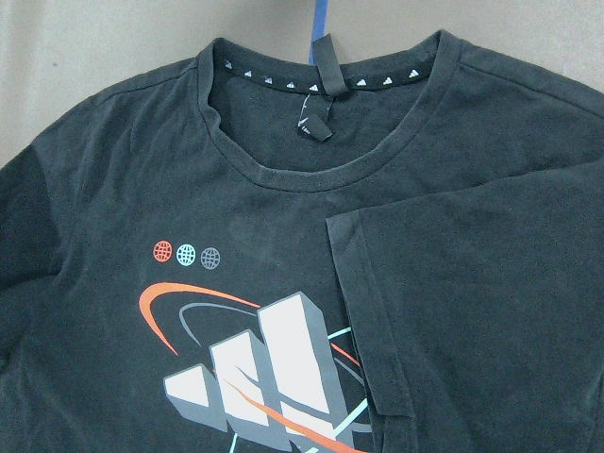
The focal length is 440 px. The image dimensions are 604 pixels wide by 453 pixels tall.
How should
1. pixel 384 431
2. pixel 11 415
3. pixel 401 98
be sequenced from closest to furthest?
pixel 384 431
pixel 401 98
pixel 11 415

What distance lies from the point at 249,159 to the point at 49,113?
23.4 cm

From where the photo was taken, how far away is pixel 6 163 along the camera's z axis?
0.436m

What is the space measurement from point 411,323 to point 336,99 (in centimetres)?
17.3

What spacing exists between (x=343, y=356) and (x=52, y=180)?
12.48 inches

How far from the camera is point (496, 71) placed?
29.6 centimetres

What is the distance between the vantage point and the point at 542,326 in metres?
0.269

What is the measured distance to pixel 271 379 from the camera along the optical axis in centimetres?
32.5

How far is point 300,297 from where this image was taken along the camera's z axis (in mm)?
325

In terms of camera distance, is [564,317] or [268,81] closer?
[564,317]

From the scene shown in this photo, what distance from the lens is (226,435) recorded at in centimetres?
33.2

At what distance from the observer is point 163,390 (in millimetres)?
353

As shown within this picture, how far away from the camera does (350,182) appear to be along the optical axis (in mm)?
321

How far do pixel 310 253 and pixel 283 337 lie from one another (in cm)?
6.6

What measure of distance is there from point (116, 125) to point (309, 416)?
29.7cm

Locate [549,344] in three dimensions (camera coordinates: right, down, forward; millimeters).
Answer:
(151, 73, 266)

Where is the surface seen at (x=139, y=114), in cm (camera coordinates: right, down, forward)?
(-14.7, -9.9, 39.1)

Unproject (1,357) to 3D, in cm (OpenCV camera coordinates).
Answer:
(-28.4, 12.4, 40.8)

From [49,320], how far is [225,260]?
18.3 centimetres

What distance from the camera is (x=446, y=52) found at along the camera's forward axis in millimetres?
303

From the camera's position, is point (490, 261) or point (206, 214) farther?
point (206, 214)

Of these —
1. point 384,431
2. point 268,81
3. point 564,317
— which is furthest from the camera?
point 268,81

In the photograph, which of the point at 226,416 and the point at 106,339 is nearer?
the point at 226,416
